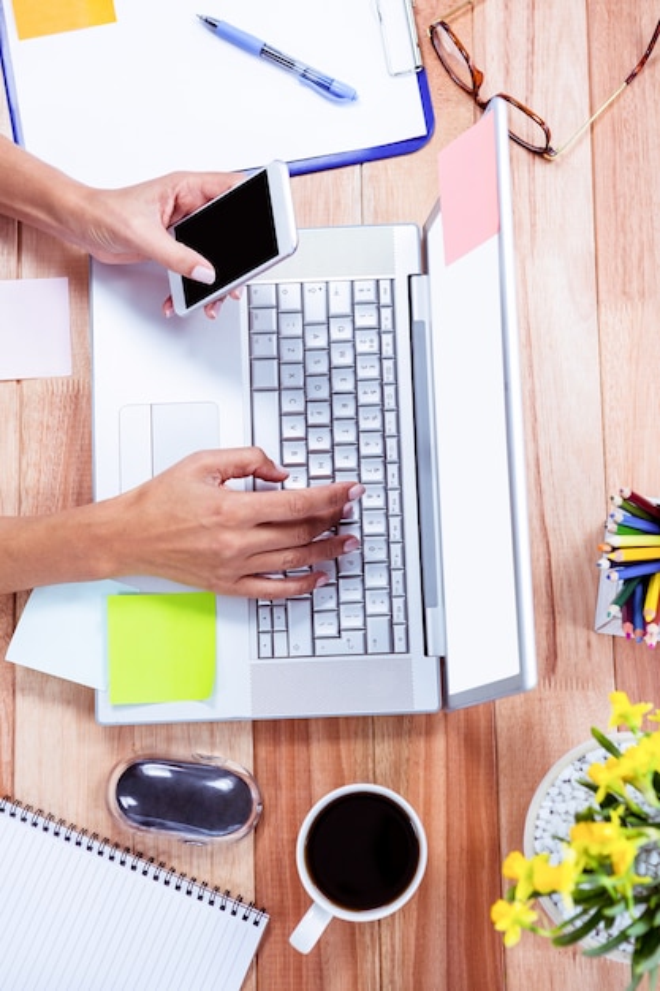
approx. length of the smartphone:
124 mm
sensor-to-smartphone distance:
973 mm
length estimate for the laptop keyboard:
270 mm
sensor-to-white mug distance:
1001 mm
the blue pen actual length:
136 mm
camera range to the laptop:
1009 mm
